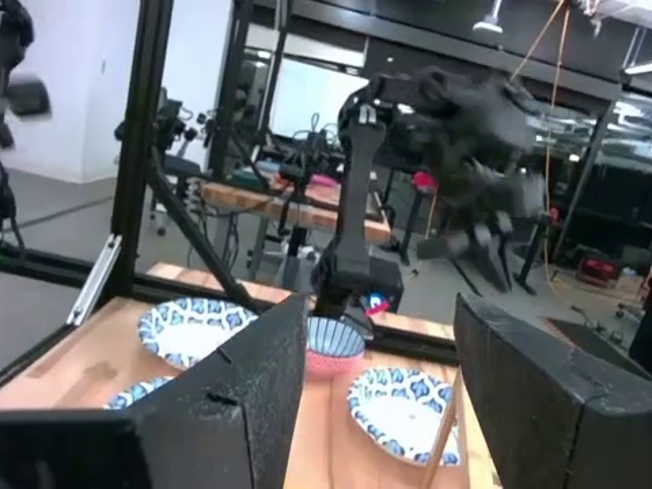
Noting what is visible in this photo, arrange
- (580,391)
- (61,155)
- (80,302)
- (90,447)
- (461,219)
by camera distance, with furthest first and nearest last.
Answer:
(61,155) → (80,302) → (461,219) → (580,391) → (90,447)

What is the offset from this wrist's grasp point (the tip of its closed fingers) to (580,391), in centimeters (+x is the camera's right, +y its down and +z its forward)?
(1.9, 0.2, -4.7)

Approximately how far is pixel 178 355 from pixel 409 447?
12.76 inches

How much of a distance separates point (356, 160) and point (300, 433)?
1.381ft

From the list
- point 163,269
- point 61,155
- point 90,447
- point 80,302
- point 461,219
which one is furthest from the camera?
point 61,155

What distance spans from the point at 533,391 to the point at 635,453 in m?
0.02

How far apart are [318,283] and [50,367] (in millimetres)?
394

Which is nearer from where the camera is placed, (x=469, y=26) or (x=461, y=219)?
(x=461, y=219)

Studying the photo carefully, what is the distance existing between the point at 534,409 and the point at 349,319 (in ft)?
2.39

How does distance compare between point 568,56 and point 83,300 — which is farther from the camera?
point 568,56

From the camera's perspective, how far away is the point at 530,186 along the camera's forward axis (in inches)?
18.20

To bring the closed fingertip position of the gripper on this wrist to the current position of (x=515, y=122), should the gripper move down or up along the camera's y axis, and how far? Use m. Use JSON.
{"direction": "up", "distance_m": 0.144}

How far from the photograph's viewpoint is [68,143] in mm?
3998

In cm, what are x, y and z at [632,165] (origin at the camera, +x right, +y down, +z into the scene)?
(318.0, -82.6, 438.1)

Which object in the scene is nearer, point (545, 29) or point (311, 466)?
point (311, 466)

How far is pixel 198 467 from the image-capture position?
1.74 inches

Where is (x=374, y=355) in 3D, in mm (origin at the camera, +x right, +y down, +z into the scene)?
(87, 197, 789)

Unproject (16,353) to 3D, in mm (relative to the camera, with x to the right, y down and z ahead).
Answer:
(-410, 145, 612)

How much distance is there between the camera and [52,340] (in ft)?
2.08

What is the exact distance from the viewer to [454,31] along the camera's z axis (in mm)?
4304

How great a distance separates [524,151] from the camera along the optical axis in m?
0.45

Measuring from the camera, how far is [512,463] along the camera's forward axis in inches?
3.09

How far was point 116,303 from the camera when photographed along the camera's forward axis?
0.78 meters

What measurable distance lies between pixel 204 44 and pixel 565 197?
3803 millimetres

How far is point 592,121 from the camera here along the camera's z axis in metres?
4.35

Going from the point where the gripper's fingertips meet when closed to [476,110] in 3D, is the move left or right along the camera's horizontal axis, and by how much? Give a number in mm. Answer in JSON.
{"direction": "right", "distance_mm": 137}

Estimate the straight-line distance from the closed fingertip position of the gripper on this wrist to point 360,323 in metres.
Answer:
0.70
